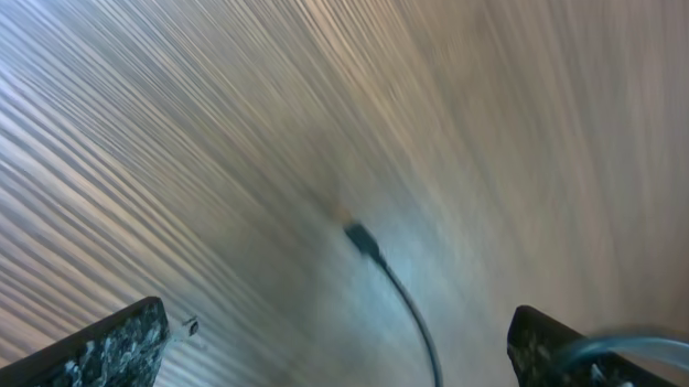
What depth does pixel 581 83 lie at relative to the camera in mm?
280

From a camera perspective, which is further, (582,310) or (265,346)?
(582,310)

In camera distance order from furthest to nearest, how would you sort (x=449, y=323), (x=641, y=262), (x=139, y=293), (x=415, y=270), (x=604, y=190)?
(x=641, y=262)
(x=604, y=190)
(x=449, y=323)
(x=415, y=270)
(x=139, y=293)

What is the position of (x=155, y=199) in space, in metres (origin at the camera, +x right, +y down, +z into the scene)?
(-0.099, 0.003, 0.187)

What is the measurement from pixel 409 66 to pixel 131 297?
21.0 centimetres

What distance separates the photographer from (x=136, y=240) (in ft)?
0.623

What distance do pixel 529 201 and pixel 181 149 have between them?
270mm

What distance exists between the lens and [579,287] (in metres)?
0.378

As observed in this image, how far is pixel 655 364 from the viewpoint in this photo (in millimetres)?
533

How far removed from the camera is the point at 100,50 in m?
0.157

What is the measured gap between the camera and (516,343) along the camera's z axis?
9.2 centimetres

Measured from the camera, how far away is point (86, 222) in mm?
178

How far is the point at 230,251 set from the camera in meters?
0.213

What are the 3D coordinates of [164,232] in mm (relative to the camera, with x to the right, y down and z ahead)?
(-98, 21, 194)

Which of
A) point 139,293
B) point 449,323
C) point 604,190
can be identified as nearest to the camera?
point 139,293

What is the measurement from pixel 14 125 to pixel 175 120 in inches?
2.55

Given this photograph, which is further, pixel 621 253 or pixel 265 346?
pixel 621 253

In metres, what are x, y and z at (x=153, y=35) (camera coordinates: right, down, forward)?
(-0.088, -0.073, 0.163)

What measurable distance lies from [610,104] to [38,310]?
424 mm

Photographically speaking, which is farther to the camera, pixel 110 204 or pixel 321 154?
pixel 321 154

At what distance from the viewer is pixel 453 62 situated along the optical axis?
0.751 feet

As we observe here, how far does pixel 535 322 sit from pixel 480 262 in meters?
0.232
